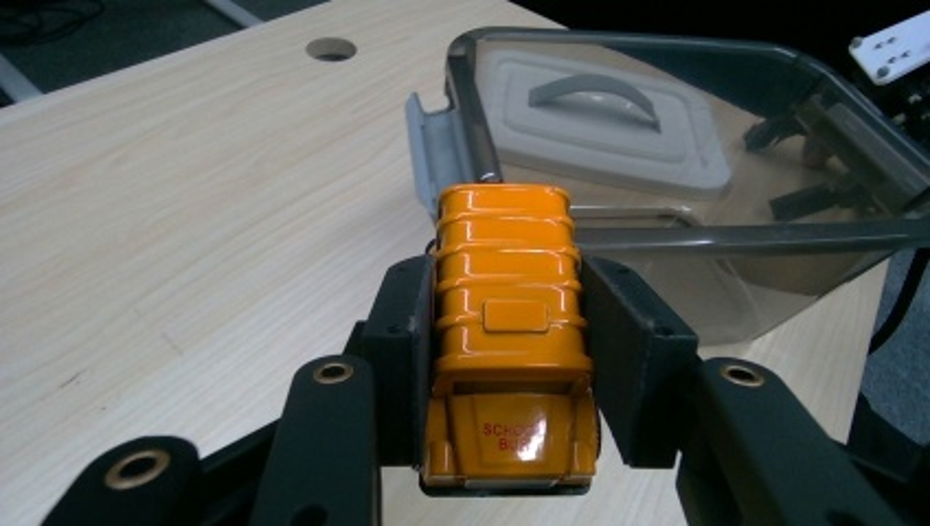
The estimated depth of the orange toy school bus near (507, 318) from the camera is 92 mm.
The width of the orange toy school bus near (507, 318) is 28 mm.
